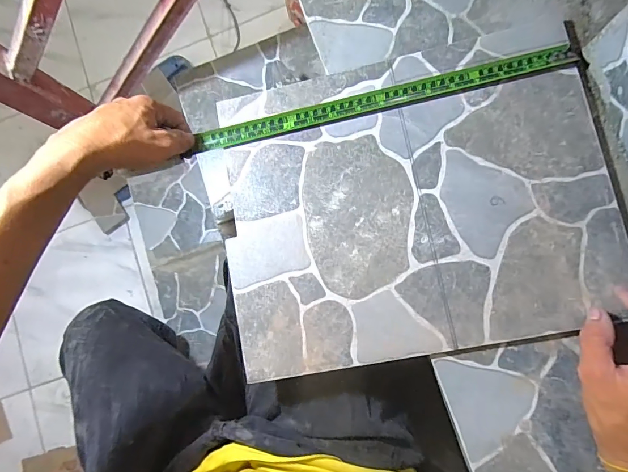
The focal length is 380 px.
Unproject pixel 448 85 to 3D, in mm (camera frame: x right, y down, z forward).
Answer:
(144, -161, 403)

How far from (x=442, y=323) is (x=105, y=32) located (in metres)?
1.257

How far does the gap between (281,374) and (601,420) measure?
291 mm

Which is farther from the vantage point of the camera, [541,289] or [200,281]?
[200,281]

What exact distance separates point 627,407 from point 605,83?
30.5cm

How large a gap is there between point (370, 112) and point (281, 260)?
0.189 metres

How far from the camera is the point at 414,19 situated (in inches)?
16.80

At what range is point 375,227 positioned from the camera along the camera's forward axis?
40.0 cm

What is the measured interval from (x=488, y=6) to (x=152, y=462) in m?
0.655

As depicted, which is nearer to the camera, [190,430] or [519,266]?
[519,266]

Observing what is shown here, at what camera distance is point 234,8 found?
109.6 cm

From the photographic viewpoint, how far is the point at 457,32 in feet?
1.380

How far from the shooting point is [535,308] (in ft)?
1.221

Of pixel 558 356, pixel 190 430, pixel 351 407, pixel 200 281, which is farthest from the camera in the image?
pixel 200 281

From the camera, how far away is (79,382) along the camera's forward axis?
0.535m

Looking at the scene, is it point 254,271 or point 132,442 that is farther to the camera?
point 132,442

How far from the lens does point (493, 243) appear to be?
1.258 ft

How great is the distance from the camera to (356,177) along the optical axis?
407mm

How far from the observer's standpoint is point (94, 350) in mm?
551

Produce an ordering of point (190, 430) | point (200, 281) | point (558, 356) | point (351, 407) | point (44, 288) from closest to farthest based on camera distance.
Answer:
point (558, 356) → point (351, 407) → point (190, 430) → point (200, 281) → point (44, 288)

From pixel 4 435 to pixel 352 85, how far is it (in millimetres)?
1378

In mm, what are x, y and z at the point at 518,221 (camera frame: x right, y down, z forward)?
(207, -15, 382)

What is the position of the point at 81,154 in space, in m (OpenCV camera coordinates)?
(-0.195, -0.068, 0.316)
